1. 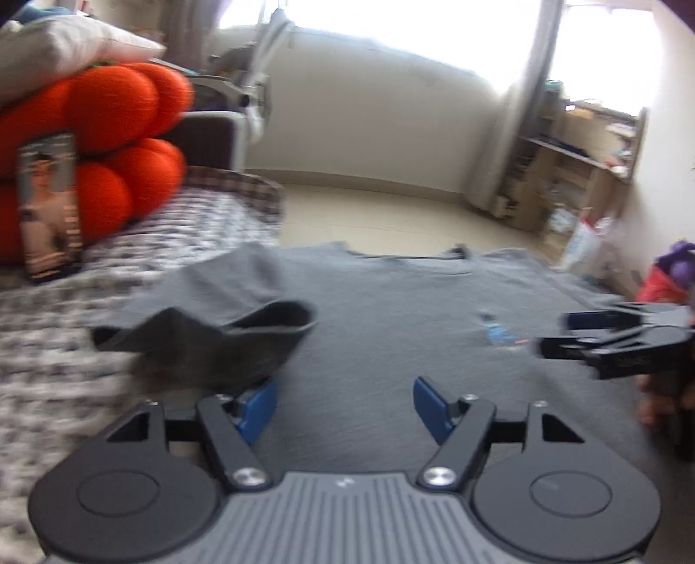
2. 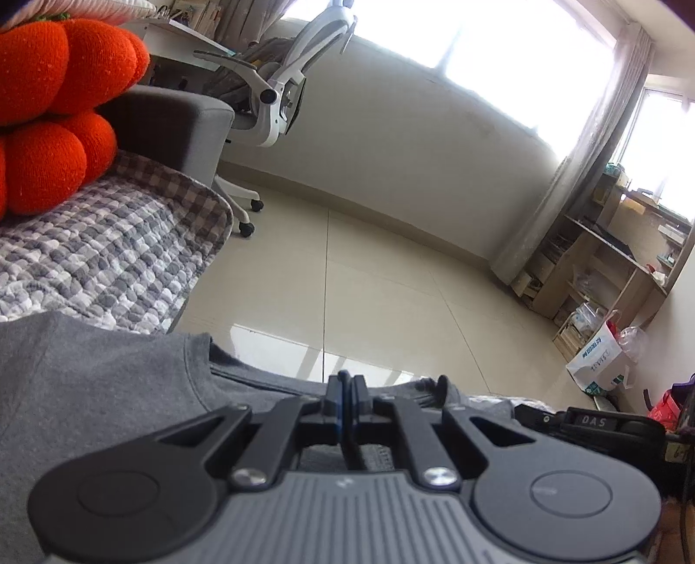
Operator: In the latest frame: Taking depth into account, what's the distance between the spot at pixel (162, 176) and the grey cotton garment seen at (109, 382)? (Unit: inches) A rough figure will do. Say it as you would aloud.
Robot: fifteen inches
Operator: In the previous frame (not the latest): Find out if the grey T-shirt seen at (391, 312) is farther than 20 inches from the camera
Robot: no
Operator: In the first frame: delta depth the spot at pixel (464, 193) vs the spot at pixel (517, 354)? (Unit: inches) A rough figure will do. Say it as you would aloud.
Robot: eighty-two inches
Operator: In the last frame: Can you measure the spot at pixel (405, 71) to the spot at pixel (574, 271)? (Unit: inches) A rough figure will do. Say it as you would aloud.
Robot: sixty-seven inches
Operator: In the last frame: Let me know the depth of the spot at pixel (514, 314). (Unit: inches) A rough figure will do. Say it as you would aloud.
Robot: seventy inches
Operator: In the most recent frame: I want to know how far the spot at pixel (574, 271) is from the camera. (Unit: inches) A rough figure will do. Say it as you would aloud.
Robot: seventy-two inches
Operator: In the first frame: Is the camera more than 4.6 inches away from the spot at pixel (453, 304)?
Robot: yes
